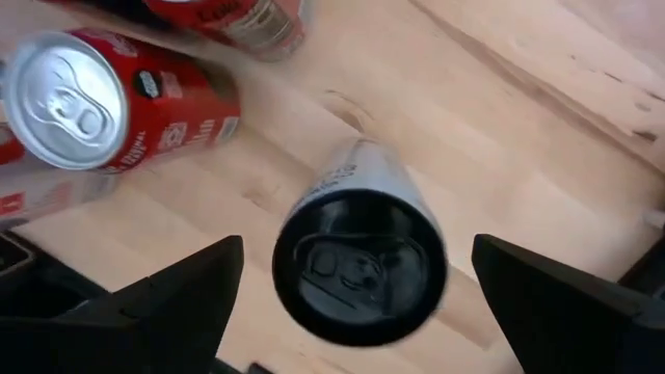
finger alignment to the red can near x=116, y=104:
9.6 centimetres to the left; 4.0 centimetres up
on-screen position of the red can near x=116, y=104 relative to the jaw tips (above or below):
above
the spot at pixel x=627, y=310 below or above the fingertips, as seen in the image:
below
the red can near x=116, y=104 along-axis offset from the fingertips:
4.2 centimetres
